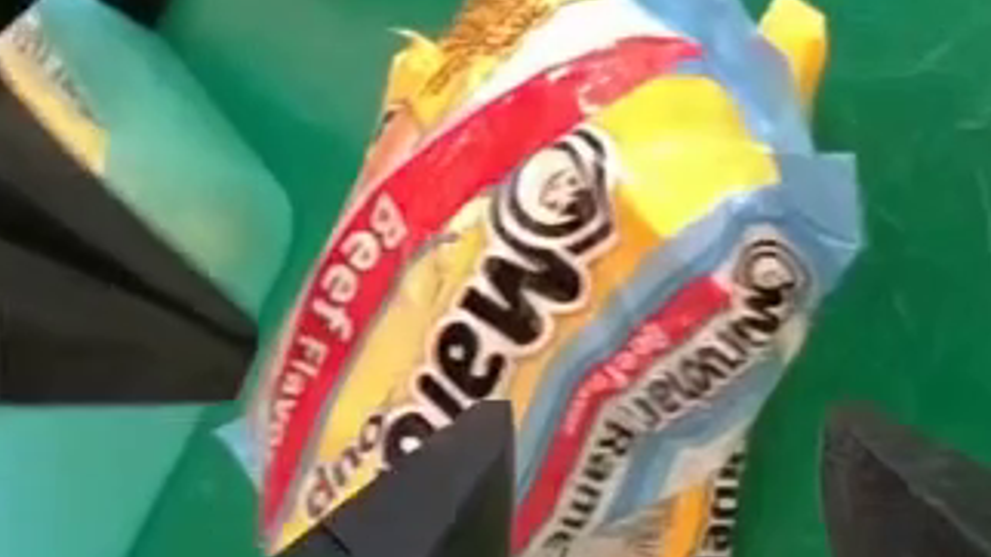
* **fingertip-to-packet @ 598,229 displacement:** left 1 cm, then up 1 cm, then forward 5 cm
